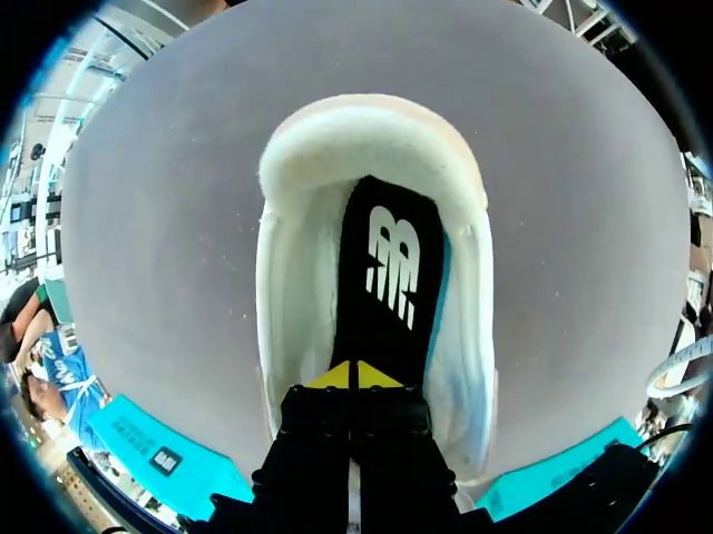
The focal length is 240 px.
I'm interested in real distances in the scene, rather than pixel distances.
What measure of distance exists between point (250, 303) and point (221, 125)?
0.156 metres

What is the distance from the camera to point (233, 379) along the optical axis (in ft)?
0.646

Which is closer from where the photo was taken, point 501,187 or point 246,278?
point 501,187

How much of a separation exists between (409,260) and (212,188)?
16.5 cm

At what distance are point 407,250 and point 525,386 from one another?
192mm

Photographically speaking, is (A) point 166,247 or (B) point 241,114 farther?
(A) point 166,247

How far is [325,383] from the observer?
0.086m

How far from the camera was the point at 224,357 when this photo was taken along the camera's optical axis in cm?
19.2

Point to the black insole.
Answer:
(384, 268)

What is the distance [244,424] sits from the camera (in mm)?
212

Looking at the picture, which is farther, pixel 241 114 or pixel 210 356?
pixel 210 356

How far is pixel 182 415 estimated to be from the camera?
0.772 ft

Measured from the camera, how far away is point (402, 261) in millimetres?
111

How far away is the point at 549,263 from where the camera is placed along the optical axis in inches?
5.53

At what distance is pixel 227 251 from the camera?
169 millimetres

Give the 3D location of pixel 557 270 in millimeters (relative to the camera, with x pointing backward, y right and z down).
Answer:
(-140, 167, -1)

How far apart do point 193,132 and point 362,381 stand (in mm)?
240

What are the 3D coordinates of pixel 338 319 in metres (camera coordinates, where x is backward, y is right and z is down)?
(-0.128, -0.009, 0.026)
